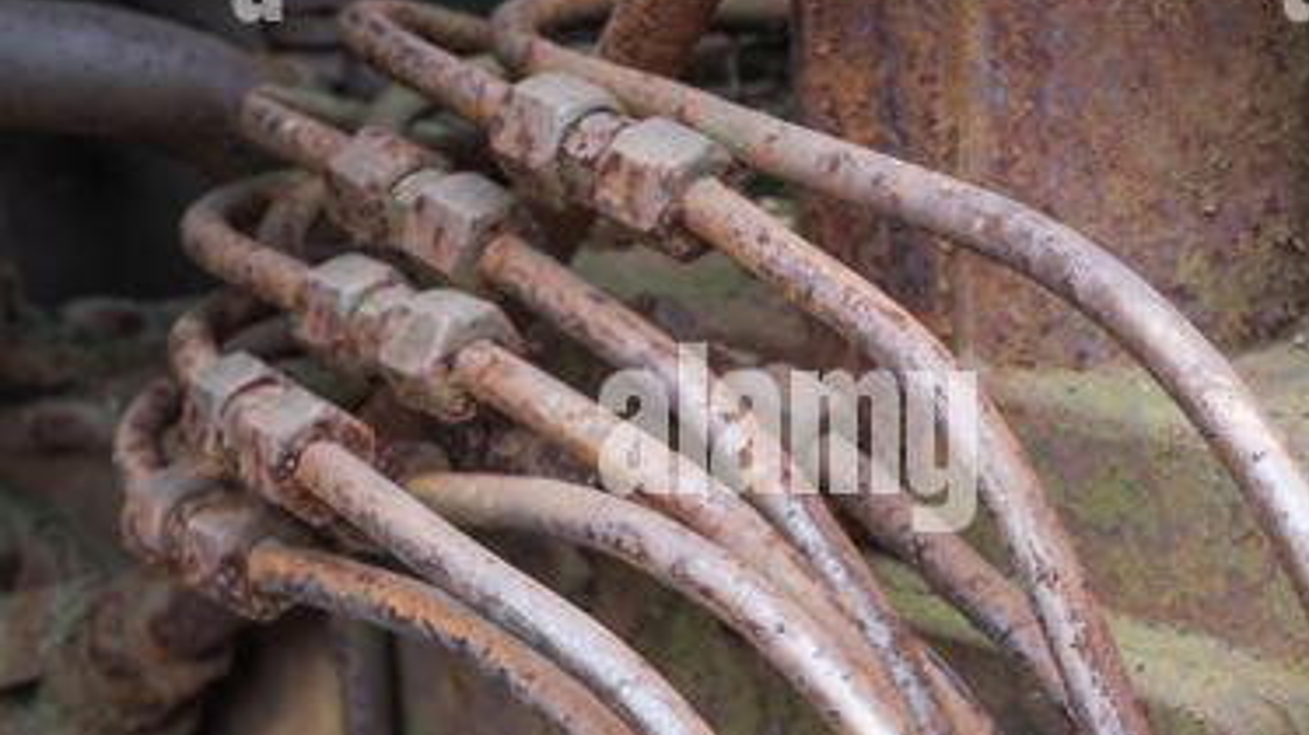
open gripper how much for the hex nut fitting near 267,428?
~20 millimeters
